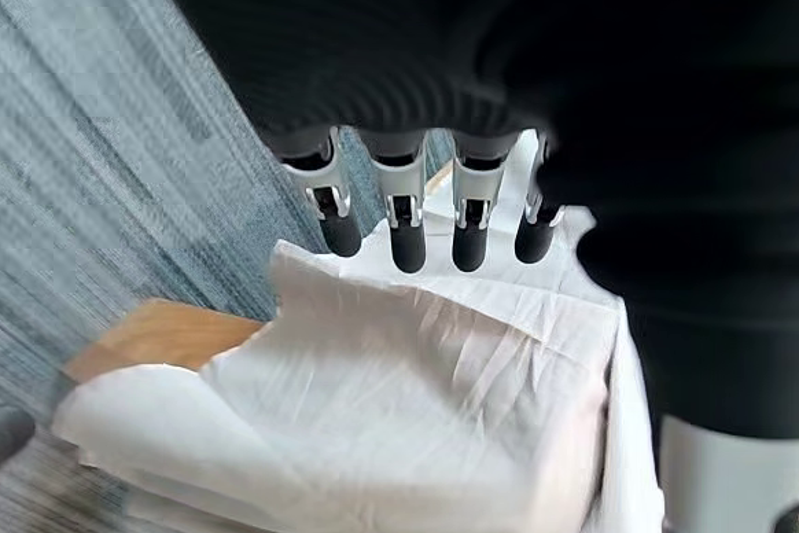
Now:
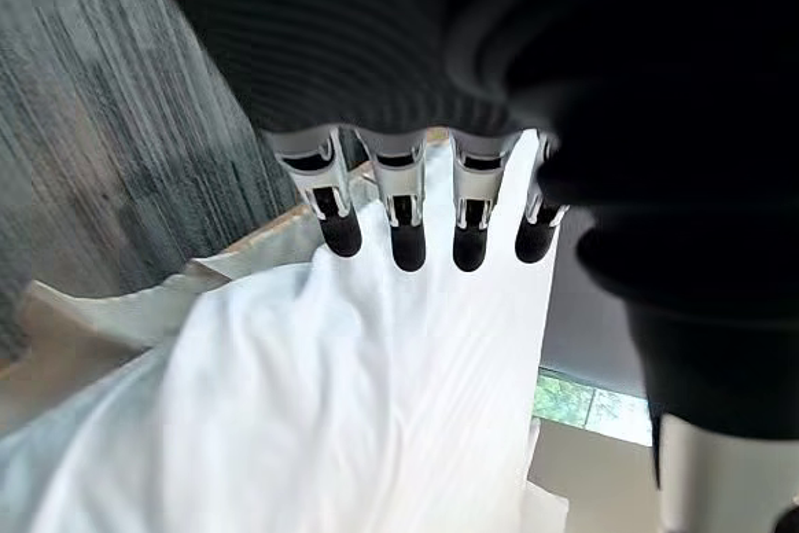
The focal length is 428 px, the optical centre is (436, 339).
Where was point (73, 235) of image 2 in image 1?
[282, 215]
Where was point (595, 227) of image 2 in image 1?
on the gripper
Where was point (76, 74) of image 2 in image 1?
hidden
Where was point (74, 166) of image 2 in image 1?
hidden
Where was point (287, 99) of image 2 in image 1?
on the gripper
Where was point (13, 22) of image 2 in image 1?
hidden
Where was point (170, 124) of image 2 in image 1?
hidden
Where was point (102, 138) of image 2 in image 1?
hidden
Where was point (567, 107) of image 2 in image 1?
on the gripper
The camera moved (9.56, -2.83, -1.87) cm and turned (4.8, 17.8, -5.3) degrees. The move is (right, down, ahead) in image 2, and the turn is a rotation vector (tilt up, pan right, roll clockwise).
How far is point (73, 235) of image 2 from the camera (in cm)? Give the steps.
In image 1: (282, 215)
Lens distortion: small
Corrected for the turn = (282, 215) rotated by (-4.8, -17.8, 5.3) degrees = (127, 212)
Parallax in x = 127 - 73 = 54 px
Pixels from centre = 127 - 436 = -309 px
Depth = (focal length * move right - pixels from centre * move ahead) / parallax = (428 * 9.56 - (-309) * (-1.87)) / 54 = (4091.68 - 577.83) / 54 = 3513.85 / 54 = 65.1 cm
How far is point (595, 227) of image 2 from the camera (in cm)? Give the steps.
In image 1: it moves with the camera, so can't triangulate
Depth by eye: about 6.2 cm
